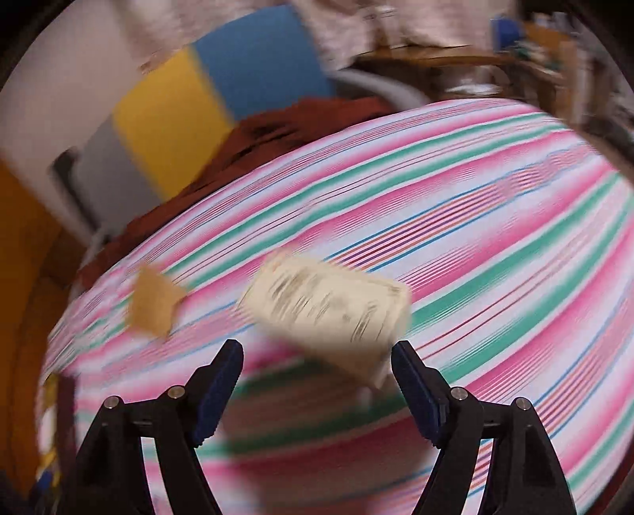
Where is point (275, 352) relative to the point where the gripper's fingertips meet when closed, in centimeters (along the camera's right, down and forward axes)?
(-3.1, 2.0, 4.3)

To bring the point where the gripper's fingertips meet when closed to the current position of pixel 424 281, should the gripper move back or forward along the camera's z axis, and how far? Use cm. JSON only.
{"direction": "forward", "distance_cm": 3.1}

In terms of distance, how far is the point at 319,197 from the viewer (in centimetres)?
24.6

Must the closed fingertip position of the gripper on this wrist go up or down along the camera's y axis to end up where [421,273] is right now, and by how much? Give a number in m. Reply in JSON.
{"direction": "up", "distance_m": 0.039}

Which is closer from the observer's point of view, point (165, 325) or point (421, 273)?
point (421, 273)

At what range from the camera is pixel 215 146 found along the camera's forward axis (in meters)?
0.711

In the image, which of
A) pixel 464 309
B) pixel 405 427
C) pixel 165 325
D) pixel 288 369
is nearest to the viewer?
pixel 405 427

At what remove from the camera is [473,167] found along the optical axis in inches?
7.76

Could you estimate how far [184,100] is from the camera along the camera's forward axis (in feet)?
1.849

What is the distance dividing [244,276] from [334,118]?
395mm

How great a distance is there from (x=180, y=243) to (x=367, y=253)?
0.257 meters

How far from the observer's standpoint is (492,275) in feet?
0.462

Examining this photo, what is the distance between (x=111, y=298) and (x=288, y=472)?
420 millimetres

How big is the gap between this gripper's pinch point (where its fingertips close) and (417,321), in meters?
0.068

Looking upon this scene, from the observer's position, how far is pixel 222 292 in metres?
0.224

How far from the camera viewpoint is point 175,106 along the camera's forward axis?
1.857 ft

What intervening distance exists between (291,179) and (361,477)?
0.302m

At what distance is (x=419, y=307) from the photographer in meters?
0.152

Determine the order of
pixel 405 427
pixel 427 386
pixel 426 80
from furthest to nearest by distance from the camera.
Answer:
pixel 426 80, pixel 405 427, pixel 427 386

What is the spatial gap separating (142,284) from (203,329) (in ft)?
0.285

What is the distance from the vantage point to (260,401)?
155 mm

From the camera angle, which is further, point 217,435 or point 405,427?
point 217,435

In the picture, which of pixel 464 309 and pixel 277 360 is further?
pixel 277 360

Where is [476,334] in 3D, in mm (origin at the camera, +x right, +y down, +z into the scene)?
(102, 37, 128)

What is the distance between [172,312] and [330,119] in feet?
1.494

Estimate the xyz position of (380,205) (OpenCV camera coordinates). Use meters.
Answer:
(0.060, -0.066, 0.212)

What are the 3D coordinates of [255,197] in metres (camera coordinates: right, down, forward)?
(-0.076, -0.100, 0.290)
